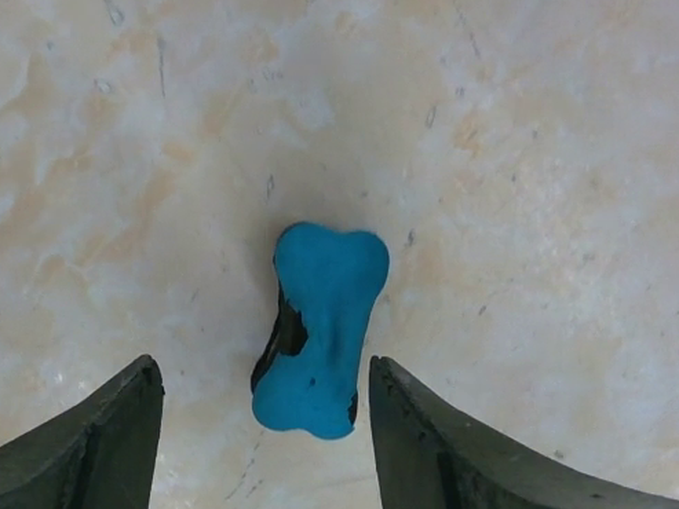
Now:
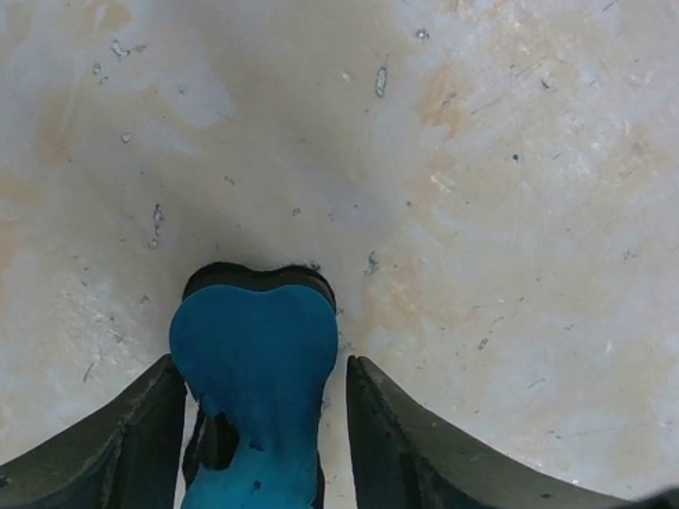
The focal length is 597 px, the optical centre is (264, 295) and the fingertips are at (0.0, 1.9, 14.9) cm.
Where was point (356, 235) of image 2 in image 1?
[402, 217]
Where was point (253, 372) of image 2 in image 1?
[326, 288]
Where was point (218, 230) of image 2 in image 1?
[310, 200]
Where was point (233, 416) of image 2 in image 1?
[306, 319]
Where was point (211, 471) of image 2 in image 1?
[285, 356]
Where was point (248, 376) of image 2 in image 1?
[322, 290]
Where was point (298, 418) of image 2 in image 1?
[352, 325]
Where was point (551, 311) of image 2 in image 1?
[532, 292]
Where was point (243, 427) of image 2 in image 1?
[312, 329]
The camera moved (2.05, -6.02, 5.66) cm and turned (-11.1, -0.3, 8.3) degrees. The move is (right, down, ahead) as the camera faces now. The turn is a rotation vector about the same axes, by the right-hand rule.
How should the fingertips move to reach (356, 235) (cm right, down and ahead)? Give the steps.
Match in image 1: (402, 217)
Lens distortion: small
Corrected for the turn = (402, 217) rotated by (11.1, 0.3, -8.3) degrees = (390, 74)
Parallax in y = 74 - 235 = -161 px
Pixels from centre = 74 - 295 = -221 px
Depth = (focal length · move down - pixels from centre · move ahead) / parallax = (597 · (-6.02) - (-221) · 5.66) / (-161) = (-3593.94 - (-1250.86)) / (-161) = -2343.08 / (-161) = 14.6 cm
Right of the camera = (x - centre x) · depth / focal length = (356 - 264) · 14.6 / 597 = 2.2 cm
Down from the camera = (y - centre y) · depth / focal length = (235 - 295) · 14.6 / 597 = -1.5 cm
Offset = (right, down, depth) - fingertips = (2.2, -1.5, 14.6) - (0.0, 1.9, 14.9) = (2.2, -3.4, -0.3) cm
If I closed now, would that point be between the fingertips? no
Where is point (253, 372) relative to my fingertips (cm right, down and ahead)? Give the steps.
Match in image 1: (326, 288)
Lens distortion: small
Corrected for the turn = (326, 288) rotated by (11.1, 0.3, -8.3) degrees = (320, 162)
Parallax in y = 162 - 372 = -210 px
Pixels from centre = 162 - 295 = -133 px
Depth = (focal length · move down - pixels from centre · move ahead) / parallax = (597 · (-6.02) - (-133) · 5.66) / (-210) = (-3593.94 - (-752.78)) / (-210) = -2841.16 / (-210) = 13.5 cm
Right of the camera = (x - centre x) · depth / focal length = (253 - 264) · 13.5 / 597 = -0.2 cm
Down from the camera = (y - centre y) · depth / focal length = (372 - 295) · 13.5 / 597 = 1.7 cm
Offset = (right, down, depth) - fingertips = (-0.2, 1.7, 13.5) - (0.0, 1.9, 14.9) = (-0.2, -0.2, -1.4) cm
If I closed now, would that point be between the fingertips? maybe
